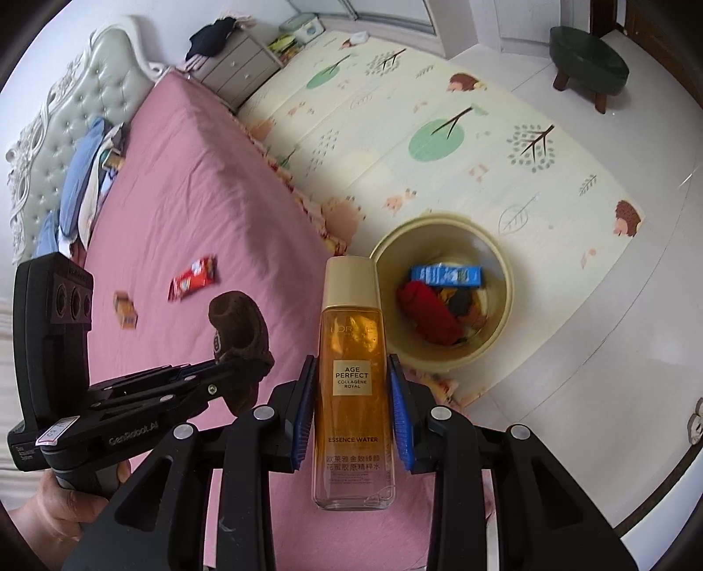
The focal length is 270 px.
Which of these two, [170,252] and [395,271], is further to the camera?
[395,271]

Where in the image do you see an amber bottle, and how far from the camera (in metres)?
(351, 377), 0.101 metres

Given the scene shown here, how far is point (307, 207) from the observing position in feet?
2.302

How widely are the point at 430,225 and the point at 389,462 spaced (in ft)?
1.491

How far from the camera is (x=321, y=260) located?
451 millimetres

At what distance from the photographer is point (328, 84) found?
3.156 ft

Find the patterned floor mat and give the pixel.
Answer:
[439,131]

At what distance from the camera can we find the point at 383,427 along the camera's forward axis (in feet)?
0.299

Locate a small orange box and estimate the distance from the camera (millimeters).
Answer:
(125, 309), 430 millimeters

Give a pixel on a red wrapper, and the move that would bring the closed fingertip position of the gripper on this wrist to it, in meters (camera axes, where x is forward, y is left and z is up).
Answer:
(193, 281), offset (0.201, 0.219, 0.056)

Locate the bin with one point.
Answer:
[505,272]

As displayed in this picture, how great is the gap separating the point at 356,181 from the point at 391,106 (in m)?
0.349

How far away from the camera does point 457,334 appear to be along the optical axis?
62.7cm

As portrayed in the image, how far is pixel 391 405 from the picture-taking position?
0.320 ft

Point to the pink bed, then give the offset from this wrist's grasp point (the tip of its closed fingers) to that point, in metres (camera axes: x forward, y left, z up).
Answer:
(211, 211), offset (0.243, 0.220, 0.170)

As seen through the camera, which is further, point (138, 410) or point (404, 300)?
point (404, 300)

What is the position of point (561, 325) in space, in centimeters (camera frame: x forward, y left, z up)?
(54.2, -55.3, -8.0)

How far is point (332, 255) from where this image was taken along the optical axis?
51.5 cm

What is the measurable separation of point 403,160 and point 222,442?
0.878 meters

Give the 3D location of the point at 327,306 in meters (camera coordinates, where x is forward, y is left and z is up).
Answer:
(0.122, 0.010, -0.005)

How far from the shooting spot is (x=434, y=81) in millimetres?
749

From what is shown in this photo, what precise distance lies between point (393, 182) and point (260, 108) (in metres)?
0.956

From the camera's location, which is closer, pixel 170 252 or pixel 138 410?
pixel 138 410
